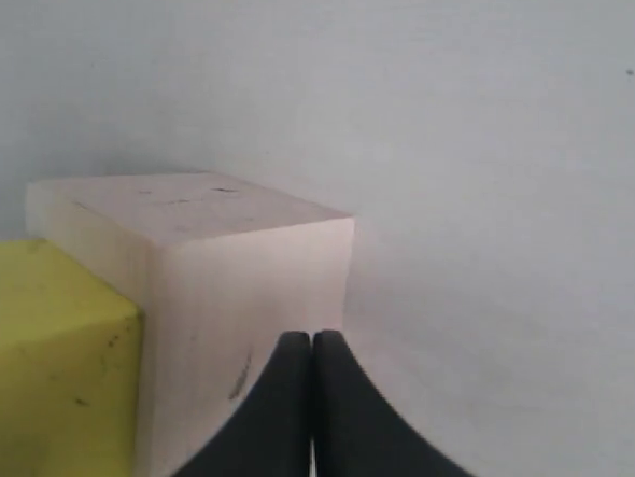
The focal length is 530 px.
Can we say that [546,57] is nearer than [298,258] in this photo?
Yes

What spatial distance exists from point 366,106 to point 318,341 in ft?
0.307

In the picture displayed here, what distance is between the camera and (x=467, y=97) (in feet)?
0.502

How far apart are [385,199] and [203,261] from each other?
66 millimetres

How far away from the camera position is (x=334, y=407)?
0.086 metres

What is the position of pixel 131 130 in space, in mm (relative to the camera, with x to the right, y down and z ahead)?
(-96, -56, 271)

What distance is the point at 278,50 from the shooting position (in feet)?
0.649

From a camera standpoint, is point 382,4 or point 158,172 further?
point 158,172

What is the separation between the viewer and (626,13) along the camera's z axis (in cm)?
12.5

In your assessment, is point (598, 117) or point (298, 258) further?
point (298, 258)

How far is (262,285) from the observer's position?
0.157m

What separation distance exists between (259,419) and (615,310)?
0.099 meters

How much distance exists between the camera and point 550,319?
0.146 metres

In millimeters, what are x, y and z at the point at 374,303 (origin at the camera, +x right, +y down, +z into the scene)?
(19, 22, 184)

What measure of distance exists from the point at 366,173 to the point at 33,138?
0.893 ft

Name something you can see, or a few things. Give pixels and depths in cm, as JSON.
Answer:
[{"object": "largest pale wood cube", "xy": [233, 278], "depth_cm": 14.8}, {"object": "bright yellow cube", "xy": [38, 363], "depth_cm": 11.7}]

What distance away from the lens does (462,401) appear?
166mm

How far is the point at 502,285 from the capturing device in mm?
154
